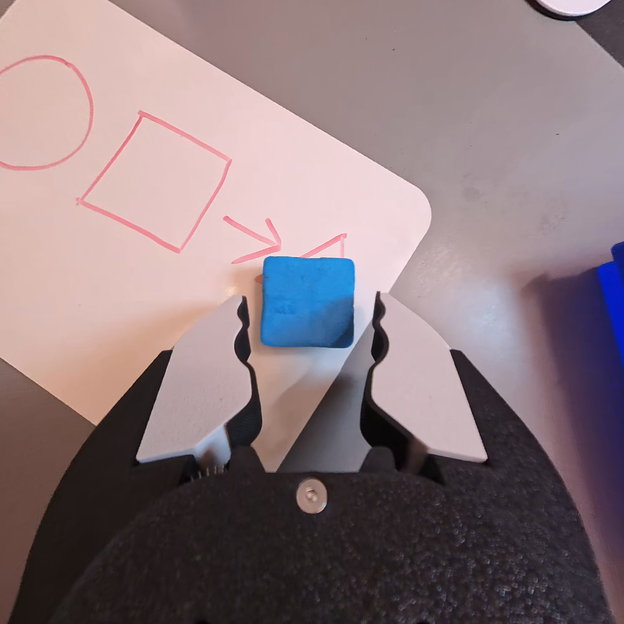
From where the picture was taken, the blue eraser at (307, 302) is about 14.0 cm away.
The front-to-back separation from the spot at (376, 426) back to the spot at (232, 121) is 10.2 cm.
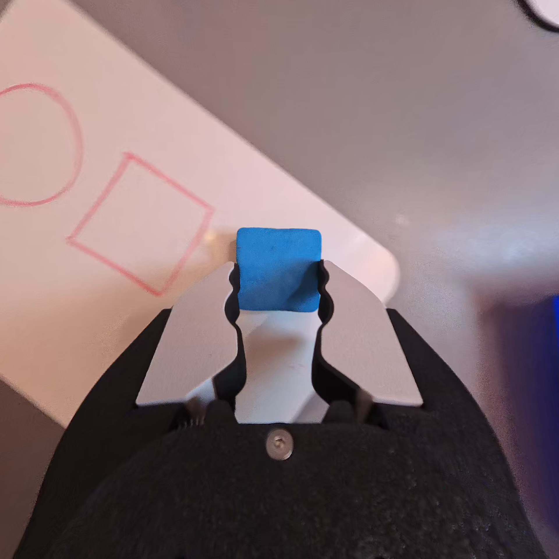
From where the picture was taken, the square at (140, 224) is about 16.1 cm away.
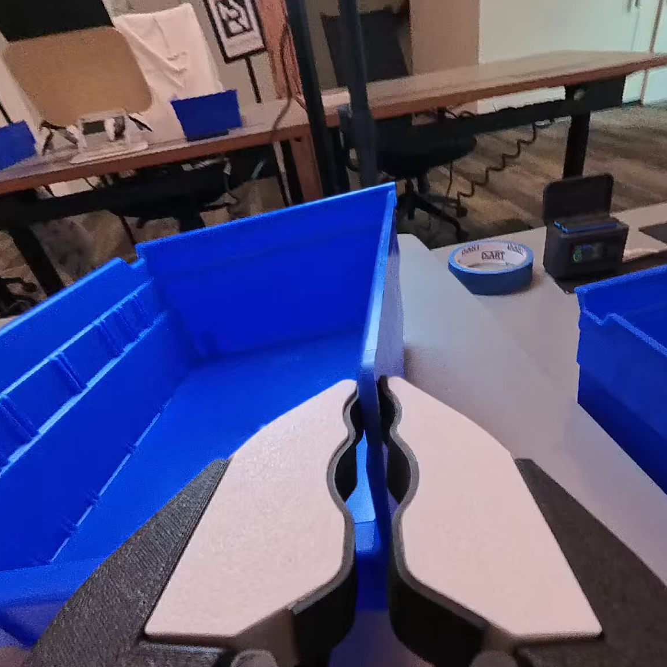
From where the picture was taken, the ribbed blue bin at (269, 291) is about 39.7 cm away.
